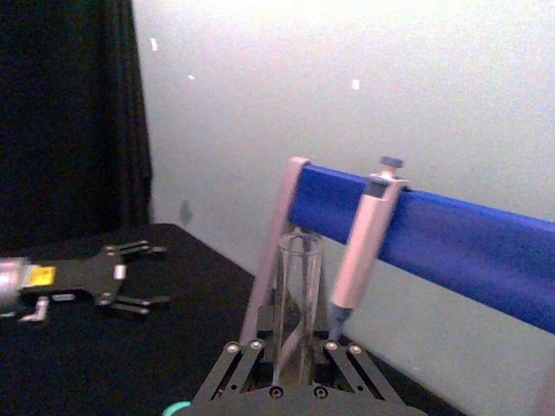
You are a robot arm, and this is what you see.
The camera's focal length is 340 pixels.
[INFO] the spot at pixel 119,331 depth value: 49.3 cm
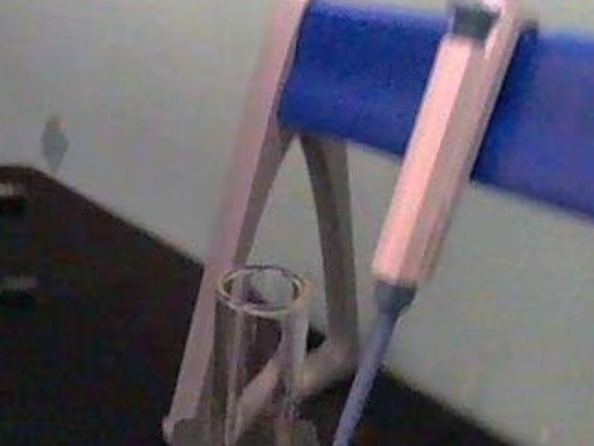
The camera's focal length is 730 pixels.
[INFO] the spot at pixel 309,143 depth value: 43.9 cm
